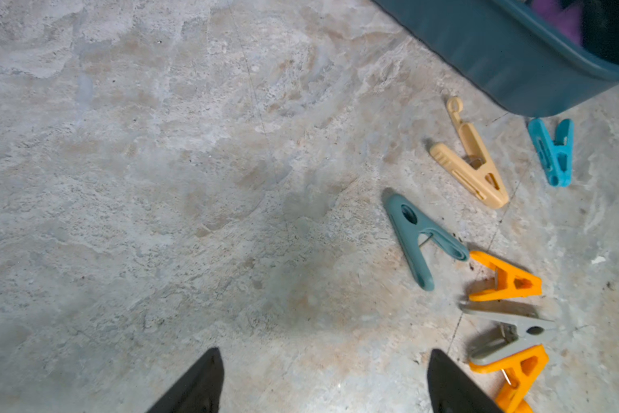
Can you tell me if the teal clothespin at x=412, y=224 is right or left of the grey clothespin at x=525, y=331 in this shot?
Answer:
left
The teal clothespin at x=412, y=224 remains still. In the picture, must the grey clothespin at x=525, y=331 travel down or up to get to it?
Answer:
up
